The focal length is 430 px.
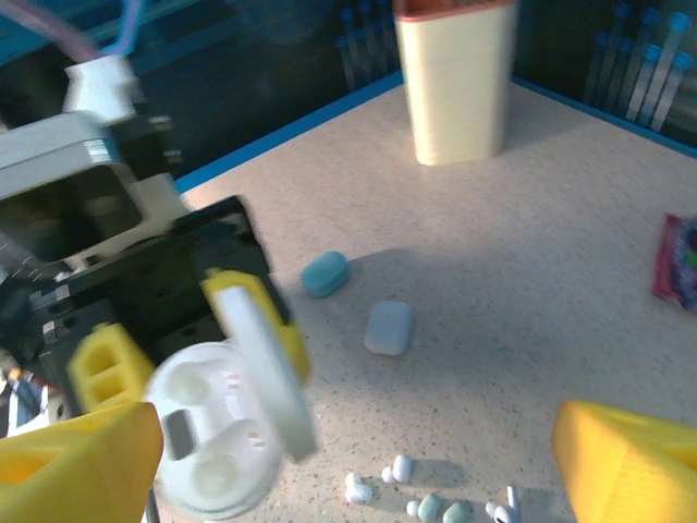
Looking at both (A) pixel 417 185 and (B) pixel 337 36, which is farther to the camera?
(B) pixel 337 36

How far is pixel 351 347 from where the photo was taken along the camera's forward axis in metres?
0.443

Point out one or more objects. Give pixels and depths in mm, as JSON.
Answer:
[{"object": "earbuds", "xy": [394, 470], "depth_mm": 346}]

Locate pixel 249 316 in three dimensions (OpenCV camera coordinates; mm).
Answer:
(-29, 15, 125)

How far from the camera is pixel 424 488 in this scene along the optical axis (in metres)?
0.343

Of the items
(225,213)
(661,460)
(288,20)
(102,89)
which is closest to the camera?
(661,460)

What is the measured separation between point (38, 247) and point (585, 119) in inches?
26.72

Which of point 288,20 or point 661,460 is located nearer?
point 661,460

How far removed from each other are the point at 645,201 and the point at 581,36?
283 mm

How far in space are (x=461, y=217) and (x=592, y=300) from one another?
17.9 cm

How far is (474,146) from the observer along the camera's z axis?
1.899ft

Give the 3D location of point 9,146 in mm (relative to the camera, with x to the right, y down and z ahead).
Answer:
(-100, -35, 124)

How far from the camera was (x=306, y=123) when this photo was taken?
0.773 m

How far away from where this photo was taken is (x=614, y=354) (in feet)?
1.250

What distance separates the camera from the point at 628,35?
0.550 m

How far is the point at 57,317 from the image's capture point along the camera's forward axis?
166mm

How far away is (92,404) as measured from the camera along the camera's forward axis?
0.481ft

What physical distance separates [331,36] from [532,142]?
1.288ft
